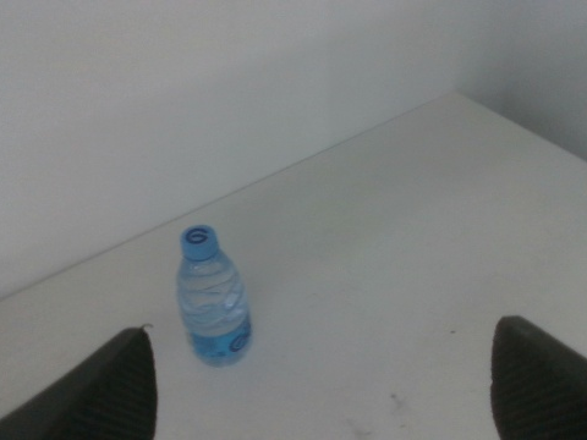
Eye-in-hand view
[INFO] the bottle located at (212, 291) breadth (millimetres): 61
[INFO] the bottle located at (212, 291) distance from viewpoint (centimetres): 49.4
